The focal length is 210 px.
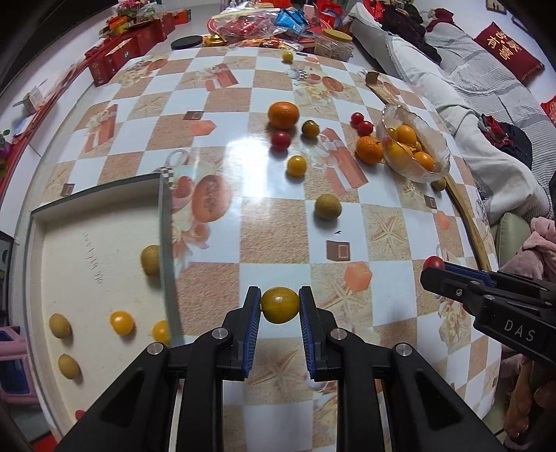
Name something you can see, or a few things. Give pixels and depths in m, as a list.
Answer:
- yellow-green fruit [280,305]: 0.106 m
- white box lid [97,223]: 0.166 m

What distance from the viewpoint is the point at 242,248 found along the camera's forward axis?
0.190 meters

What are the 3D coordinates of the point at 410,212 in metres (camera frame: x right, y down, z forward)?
(0.165, -0.032, 0.234)

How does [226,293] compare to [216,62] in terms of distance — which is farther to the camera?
[216,62]

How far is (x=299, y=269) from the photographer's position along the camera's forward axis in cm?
19.2

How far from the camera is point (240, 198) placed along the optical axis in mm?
205

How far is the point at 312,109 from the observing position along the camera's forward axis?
266 millimetres

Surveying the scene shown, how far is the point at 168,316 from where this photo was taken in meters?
0.132

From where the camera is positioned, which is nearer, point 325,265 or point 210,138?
point 325,265

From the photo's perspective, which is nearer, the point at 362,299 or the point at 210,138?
the point at 362,299

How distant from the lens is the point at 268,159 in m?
0.225

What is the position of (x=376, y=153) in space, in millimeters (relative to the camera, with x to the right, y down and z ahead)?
(115, -101, 224)

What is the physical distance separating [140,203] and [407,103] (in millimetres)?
510

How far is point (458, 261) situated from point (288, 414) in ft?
0.947

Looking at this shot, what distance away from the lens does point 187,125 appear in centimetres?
22.8

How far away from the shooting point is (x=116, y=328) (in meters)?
0.130

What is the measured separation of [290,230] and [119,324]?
0.180 meters

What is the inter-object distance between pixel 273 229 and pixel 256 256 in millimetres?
30
